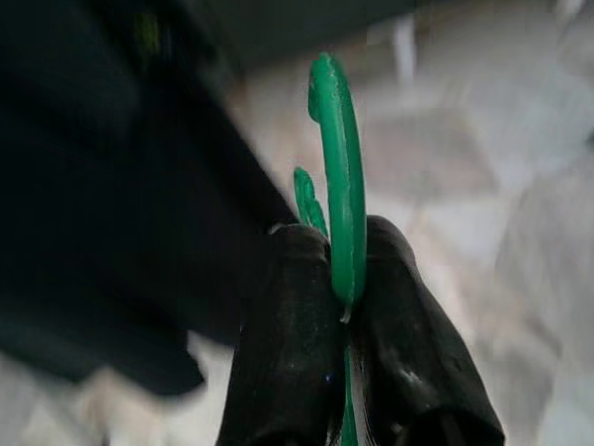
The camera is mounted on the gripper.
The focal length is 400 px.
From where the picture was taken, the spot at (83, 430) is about 34.1 inches away.
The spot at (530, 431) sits 23.9 inches from the camera.
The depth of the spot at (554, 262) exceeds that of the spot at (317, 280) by 26.0 inches.
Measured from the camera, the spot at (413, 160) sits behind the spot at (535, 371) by 9.7 inches.
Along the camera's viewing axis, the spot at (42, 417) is 36.1 inches out.
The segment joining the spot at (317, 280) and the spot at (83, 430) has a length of 40.2 inches.
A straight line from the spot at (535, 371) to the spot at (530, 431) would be 3.6 inches long.
